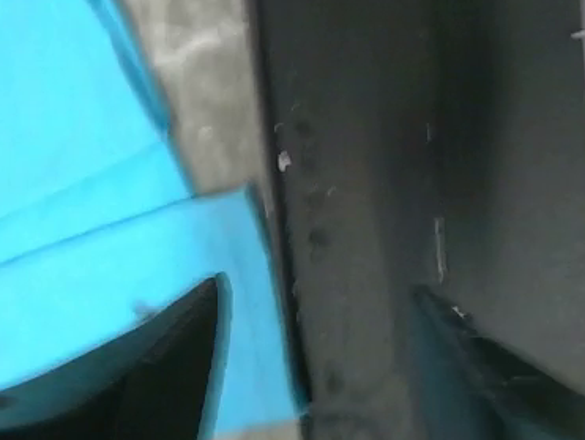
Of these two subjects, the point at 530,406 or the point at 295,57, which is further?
the point at 295,57

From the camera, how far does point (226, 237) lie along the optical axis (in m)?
0.255

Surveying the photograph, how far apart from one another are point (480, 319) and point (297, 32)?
128mm

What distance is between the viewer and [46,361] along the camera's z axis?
0.986 ft

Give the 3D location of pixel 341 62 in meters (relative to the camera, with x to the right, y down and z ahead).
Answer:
(0.018, -0.058, 0.228)

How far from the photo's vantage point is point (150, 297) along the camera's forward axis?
273mm

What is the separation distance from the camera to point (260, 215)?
0.252 metres

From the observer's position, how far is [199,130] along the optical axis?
255 millimetres

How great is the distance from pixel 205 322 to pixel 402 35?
0.139m

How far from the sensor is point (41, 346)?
0.981ft

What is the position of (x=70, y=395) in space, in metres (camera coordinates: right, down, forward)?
(-0.028, 0.023, 0.081)

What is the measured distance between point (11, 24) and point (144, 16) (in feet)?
0.205

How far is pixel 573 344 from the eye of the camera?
0.217 metres

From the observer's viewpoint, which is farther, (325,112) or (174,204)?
(174,204)

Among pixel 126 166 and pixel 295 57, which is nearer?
pixel 295 57

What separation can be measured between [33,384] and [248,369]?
7.13 inches

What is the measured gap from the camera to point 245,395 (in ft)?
0.876

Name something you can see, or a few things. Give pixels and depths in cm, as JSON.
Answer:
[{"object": "black rail", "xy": [376, 76], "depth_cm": 22.4}]
